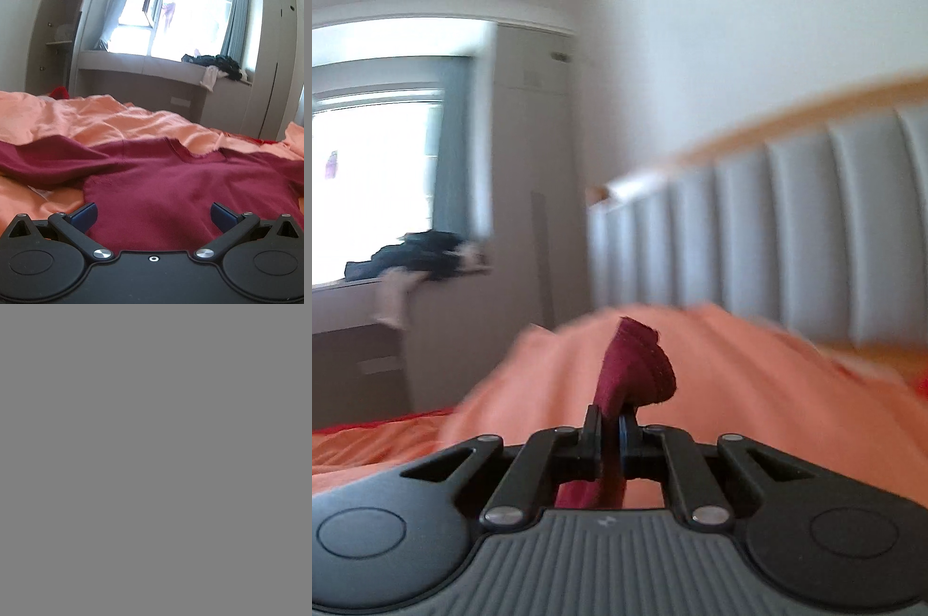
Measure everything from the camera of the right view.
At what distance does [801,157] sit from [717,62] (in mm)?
683

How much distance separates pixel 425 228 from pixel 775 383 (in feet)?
7.78

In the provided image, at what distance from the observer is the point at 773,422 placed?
0.716 feet

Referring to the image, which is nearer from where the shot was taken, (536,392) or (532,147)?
(536,392)

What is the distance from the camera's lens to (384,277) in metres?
1.32

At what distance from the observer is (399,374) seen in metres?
1.81

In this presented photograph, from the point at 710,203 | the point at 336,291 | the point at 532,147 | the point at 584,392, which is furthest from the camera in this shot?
the point at 532,147

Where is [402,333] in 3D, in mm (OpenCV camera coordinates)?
(-989, 103, 1385)

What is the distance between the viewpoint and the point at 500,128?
162.4 cm

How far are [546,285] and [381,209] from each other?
1373 millimetres

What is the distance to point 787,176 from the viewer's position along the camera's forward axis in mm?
632

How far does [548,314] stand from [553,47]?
5.510 feet

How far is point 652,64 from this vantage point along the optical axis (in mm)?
1262

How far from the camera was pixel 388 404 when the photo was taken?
1750 millimetres

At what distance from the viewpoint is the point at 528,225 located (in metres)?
1.72

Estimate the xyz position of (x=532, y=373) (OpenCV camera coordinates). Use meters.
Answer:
(-0.113, 0.085, 0.444)

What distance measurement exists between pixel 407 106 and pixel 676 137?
6.739 ft

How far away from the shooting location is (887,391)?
0.815 feet

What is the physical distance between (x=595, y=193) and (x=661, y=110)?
1.477 ft

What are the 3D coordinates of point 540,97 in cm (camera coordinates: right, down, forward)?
(-44.0, -121.3, 173.1)

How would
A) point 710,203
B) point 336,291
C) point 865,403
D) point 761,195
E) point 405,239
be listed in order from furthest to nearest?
1. point 405,239
2. point 336,291
3. point 710,203
4. point 761,195
5. point 865,403

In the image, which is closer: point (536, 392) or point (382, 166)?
point (536, 392)

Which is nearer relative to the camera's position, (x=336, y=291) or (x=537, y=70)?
(x=336, y=291)
